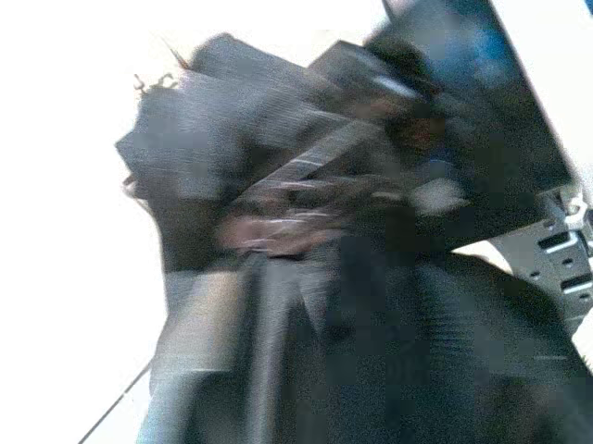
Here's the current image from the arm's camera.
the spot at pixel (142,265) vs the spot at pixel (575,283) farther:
The spot at pixel (142,265).
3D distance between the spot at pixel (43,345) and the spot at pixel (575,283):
6 feet.
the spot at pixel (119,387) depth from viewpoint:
5 feet.
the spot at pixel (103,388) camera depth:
5 feet.
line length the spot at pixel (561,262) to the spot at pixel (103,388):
6 feet.
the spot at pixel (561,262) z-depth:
1 foot.
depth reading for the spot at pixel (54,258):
5 feet.
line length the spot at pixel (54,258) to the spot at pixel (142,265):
1 foot.
